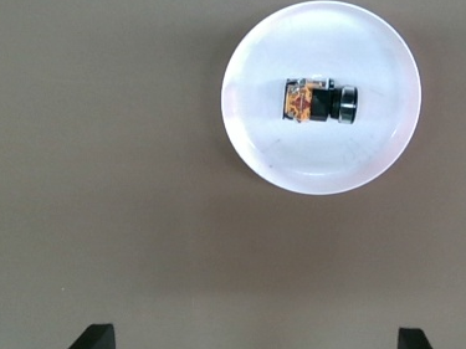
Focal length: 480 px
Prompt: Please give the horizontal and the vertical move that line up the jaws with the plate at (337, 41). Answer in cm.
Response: Adjust 5 cm to the right and 14 cm up.

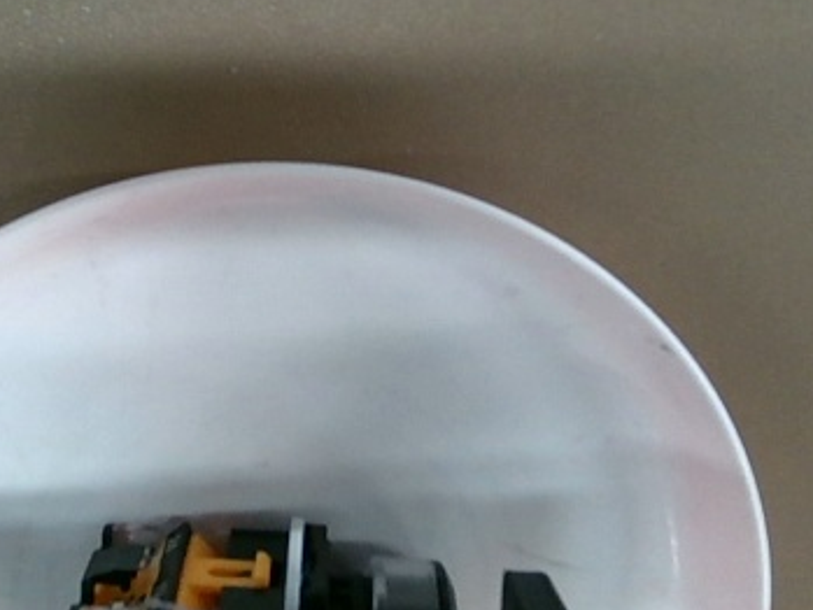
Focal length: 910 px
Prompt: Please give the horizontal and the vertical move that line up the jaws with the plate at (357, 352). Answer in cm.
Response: Adjust 2 cm to the right and 4 cm up.

